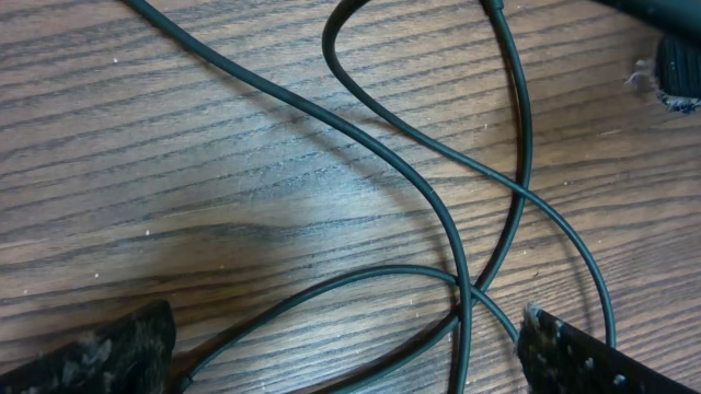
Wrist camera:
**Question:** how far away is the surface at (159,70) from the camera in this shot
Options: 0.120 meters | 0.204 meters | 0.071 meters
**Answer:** 0.120 meters

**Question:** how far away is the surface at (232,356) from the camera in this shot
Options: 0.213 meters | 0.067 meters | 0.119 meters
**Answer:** 0.119 meters

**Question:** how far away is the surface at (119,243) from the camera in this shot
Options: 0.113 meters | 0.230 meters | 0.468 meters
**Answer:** 0.113 meters

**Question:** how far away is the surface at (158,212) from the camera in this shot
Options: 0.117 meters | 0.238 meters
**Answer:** 0.117 meters

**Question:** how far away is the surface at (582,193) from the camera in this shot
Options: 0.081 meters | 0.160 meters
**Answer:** 0.160 meters

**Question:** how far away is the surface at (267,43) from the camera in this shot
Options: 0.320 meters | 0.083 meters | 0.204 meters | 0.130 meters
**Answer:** 0.130 meters

